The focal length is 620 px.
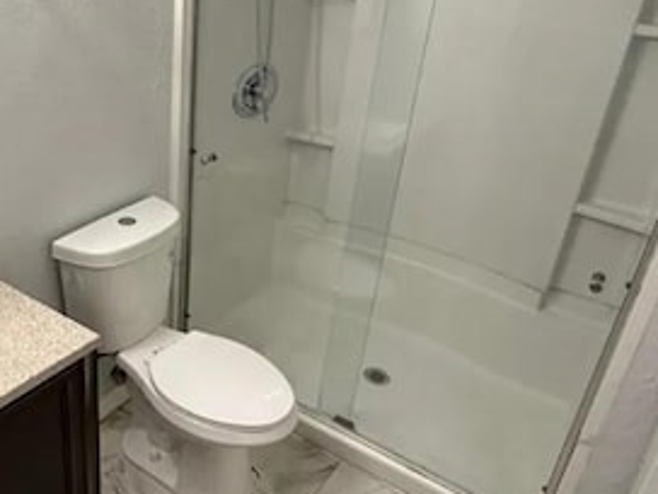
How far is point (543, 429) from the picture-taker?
2210mm

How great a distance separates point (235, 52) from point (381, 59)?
0.58m

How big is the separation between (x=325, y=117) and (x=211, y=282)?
0.82 metres

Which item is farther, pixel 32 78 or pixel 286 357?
pixel 286 357

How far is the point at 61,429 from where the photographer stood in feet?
4.19

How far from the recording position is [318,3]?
7.89ft

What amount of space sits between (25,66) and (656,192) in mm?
1900

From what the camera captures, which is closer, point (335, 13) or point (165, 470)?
point (165, 470)

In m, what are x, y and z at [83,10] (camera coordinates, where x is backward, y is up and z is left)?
(-1.50, 0.61, 0.64)

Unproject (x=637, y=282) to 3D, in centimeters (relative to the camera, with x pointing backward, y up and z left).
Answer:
(-157, -7, -68)

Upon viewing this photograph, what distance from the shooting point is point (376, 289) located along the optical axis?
8.26ft

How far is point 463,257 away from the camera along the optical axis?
2551 millimetres

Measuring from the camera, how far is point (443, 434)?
221cm

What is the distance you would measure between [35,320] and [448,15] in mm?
1755

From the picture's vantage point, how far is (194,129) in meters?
2.02

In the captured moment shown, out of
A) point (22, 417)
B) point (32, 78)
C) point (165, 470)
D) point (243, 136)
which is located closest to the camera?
point (22, 417)

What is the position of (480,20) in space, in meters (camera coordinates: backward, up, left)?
(-2.27, 0.80, -0.50)

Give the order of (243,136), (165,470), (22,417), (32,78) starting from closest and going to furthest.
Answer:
(22,417) → (32,78) → (165,470) → (243,136)

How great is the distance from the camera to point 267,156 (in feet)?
8.22

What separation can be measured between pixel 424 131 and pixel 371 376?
3.10 feet

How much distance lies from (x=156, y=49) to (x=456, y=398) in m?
1.60

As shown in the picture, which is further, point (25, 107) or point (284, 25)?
point (284, 25)

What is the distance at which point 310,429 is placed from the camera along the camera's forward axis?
220 cm
